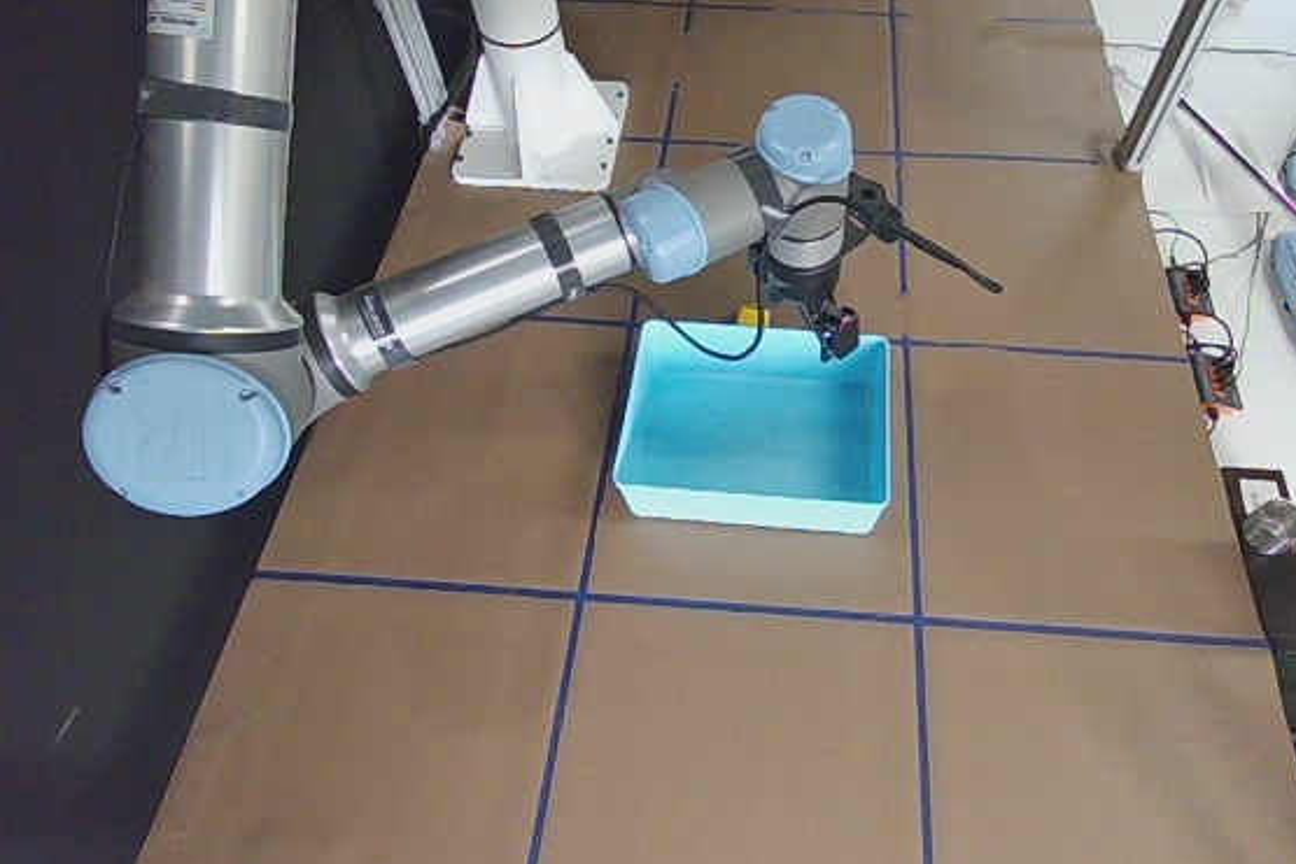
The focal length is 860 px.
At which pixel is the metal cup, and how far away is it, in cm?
(1273, 527), 108.3 cm
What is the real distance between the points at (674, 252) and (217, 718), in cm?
76.4
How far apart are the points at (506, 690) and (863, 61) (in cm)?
123.6
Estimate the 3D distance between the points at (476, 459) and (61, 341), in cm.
45.5
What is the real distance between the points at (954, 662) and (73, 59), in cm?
107.2
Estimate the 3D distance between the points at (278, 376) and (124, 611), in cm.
57.1
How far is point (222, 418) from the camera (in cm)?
56.2
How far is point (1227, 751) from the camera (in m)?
0.927
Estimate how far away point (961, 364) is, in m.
1.219
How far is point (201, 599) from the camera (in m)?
1.096
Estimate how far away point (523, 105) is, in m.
1.349
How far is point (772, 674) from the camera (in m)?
0.973
